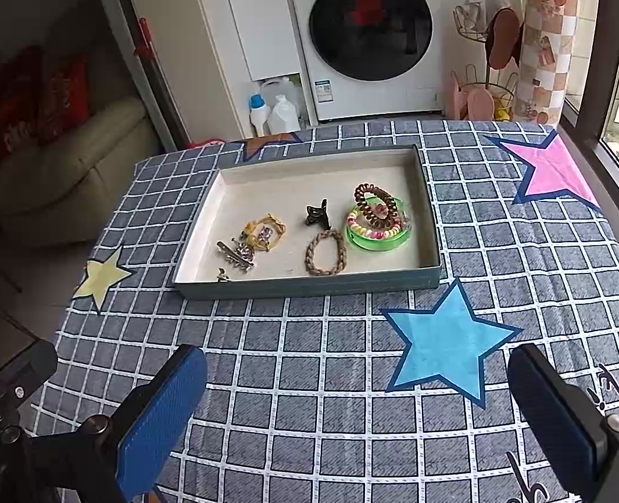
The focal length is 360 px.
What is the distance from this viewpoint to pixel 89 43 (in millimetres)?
1198

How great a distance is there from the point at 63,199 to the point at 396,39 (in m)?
1.440

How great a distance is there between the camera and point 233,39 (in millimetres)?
1290

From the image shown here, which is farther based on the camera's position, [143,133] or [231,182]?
[143,133]

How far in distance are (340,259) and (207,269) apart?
0.168 metres

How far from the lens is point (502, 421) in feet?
0.812

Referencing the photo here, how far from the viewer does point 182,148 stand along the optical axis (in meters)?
1.396

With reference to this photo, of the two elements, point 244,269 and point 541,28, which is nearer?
point 244,269

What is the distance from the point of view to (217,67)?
115.3cm

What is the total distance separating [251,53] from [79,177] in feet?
2.933

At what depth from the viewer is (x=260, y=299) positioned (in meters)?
0.391

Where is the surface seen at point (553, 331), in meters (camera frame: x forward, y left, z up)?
(0.281, -0.233, -0.080)

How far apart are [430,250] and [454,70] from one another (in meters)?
1.314

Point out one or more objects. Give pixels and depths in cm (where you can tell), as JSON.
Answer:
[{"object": "shallow tray", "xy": [307, 286], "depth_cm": 36.2}, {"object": "braided bracelet", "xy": [324, 251]}, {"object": "silver hair clip", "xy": [236, 252], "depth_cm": 43.2}, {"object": "green bangle", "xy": [379, 244]}]

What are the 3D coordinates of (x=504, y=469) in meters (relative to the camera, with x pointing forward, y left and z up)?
(0.221, -0.153, -0.181)

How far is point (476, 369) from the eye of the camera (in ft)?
0.935

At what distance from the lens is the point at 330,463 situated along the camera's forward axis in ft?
0.865

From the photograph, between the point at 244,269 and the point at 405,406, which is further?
the point at 244,269
